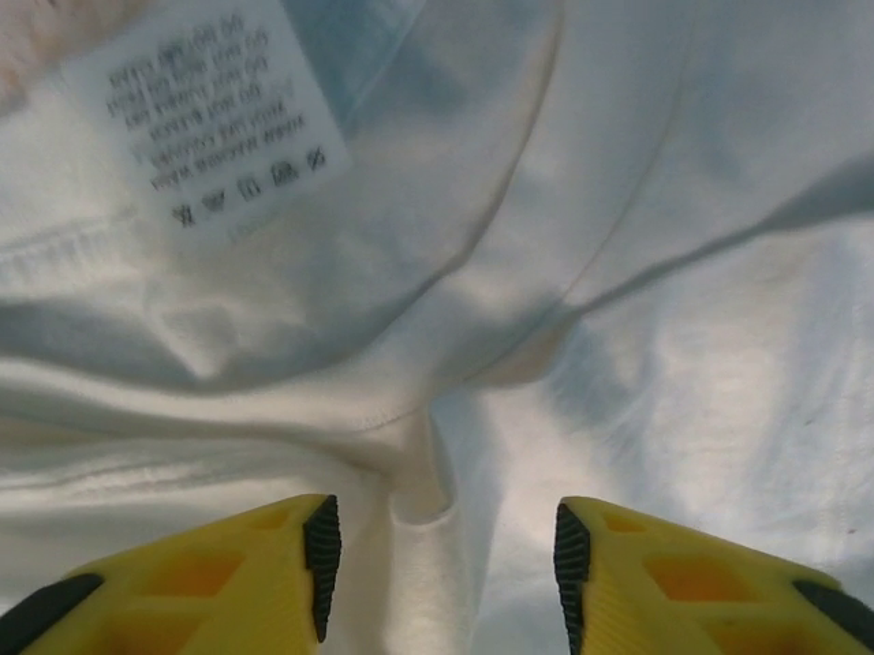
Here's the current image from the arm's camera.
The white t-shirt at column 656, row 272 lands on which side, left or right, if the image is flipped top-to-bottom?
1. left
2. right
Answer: 2
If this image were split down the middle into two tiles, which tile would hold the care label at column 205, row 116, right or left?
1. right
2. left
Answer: 2
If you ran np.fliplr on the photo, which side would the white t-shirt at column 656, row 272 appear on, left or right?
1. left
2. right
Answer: 1
